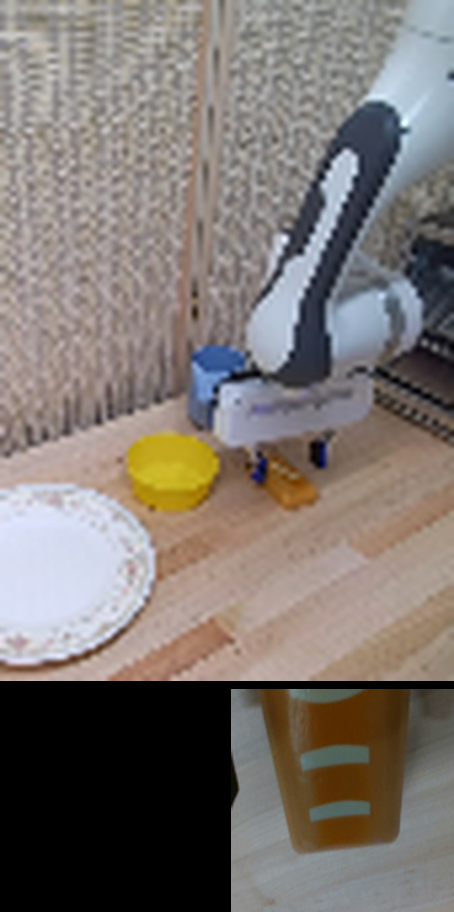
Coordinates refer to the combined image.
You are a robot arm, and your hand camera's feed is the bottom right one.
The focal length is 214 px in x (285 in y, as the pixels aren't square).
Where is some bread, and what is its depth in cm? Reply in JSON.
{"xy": [345, 768], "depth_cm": 6.8}
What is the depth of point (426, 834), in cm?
11.7
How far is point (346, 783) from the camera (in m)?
0.071
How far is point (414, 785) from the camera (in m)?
0.102
